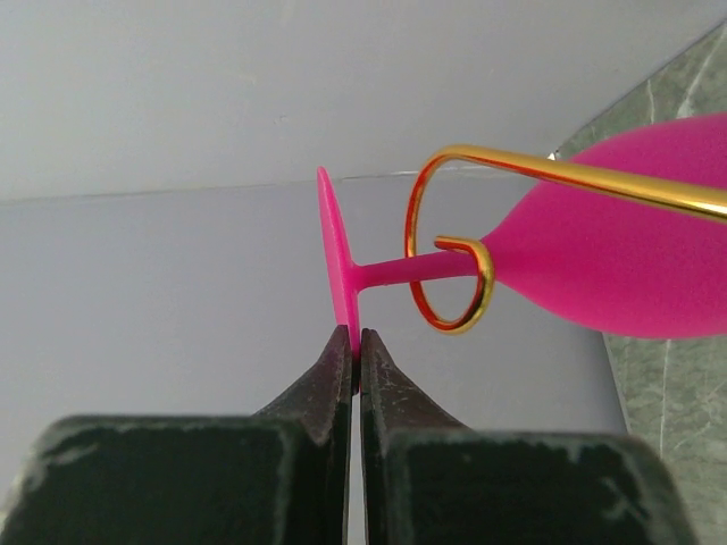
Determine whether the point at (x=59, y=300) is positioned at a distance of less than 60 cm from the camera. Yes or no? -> yes
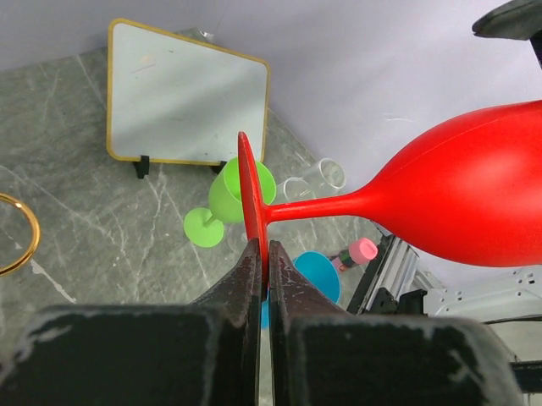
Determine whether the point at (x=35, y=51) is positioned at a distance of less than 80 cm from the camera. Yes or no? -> yes
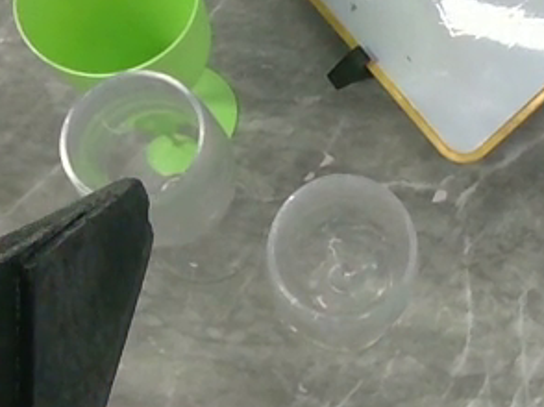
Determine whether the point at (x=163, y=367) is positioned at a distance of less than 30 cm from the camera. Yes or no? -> no
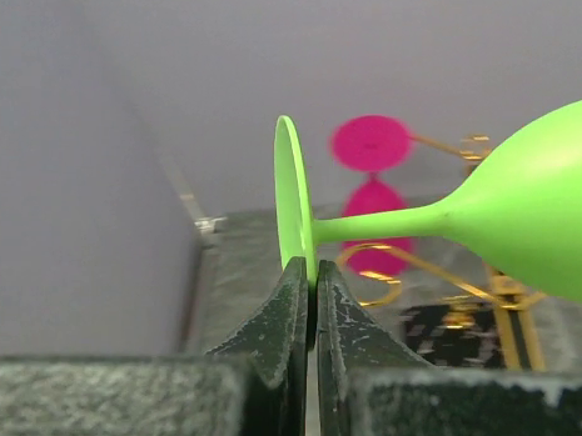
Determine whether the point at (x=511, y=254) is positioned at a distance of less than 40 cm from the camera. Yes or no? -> yes
